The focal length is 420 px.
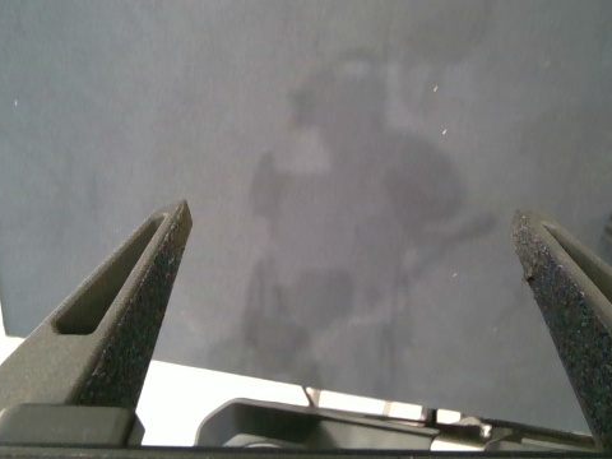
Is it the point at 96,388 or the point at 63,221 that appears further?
the point at 63,221

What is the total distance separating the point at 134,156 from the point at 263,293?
0.139 m

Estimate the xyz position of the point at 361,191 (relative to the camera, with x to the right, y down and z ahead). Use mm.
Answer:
(39, -27, 292)

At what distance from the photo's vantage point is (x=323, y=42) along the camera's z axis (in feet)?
0.859

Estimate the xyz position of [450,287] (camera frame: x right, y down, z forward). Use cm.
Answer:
(10.9, 4.4, 30.9)

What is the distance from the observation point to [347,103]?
0.273m

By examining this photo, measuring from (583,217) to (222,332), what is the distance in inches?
11.21

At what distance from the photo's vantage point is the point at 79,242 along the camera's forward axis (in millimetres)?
326

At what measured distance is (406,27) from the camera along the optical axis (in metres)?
0.254

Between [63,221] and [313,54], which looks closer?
[313,54]

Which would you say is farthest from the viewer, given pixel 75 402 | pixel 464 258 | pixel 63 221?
pixel 63 221

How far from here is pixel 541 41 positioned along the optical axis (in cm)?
24.9

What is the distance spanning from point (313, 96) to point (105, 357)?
231 mm

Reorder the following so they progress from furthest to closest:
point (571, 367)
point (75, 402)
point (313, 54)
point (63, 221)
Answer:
point (63, 221)
point (313, 54)
point (571, 367)
point (75, 402)

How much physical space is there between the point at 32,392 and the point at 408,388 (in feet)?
1.063

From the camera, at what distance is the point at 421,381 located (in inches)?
13.40

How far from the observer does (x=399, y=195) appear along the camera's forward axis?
29.0cm

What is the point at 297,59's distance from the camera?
0.266 meters

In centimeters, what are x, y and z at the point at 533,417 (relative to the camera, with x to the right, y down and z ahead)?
(19.2, 15.9, 34.1)

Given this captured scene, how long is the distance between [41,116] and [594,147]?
1.246ft

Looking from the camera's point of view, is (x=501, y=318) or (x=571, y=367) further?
(x=501, y=318)

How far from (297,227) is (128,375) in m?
0.224

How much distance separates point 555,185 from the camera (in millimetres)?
277
